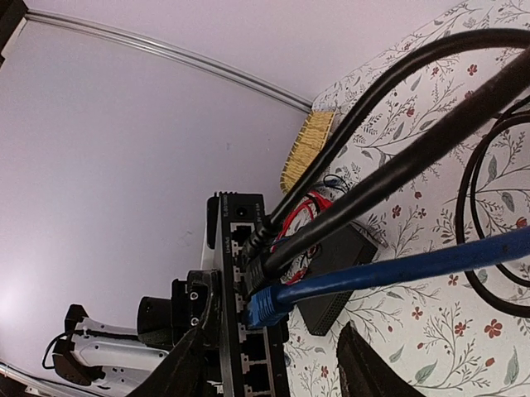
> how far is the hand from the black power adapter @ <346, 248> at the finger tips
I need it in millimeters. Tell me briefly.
The straight-line distance between the gripper tips and the black power adapter @ <346, 248> is 305 millimeters.
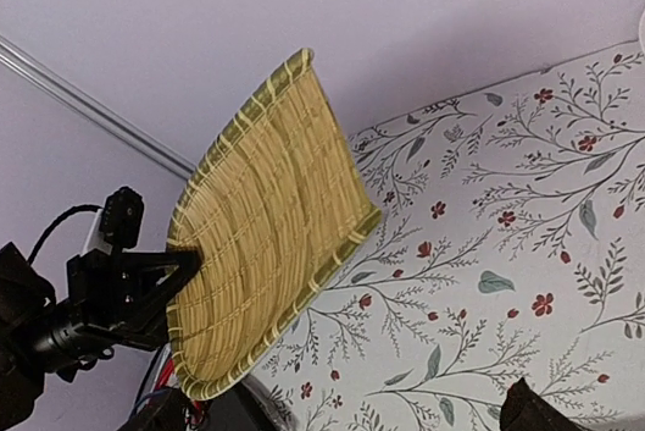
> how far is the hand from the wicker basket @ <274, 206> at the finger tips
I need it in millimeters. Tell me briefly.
The straight-line distance between the gripper tips and the wicker basket @ <274, 206> is 171 millimeters.
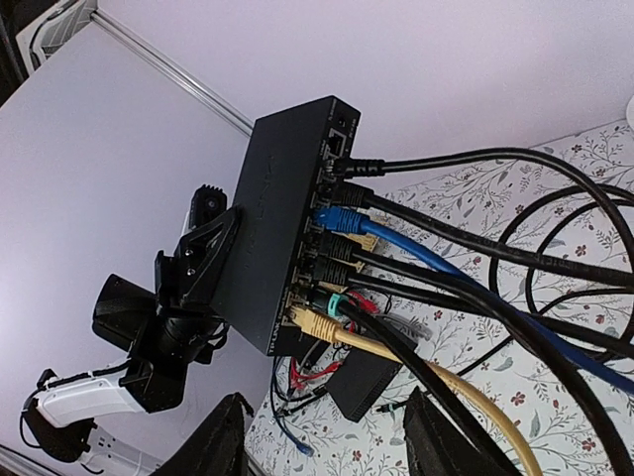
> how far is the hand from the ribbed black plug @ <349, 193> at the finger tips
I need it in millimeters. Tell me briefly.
The straight-line distance between the gripper tips and the ribbed black plug @ <349, 193> is 112 millimeters.
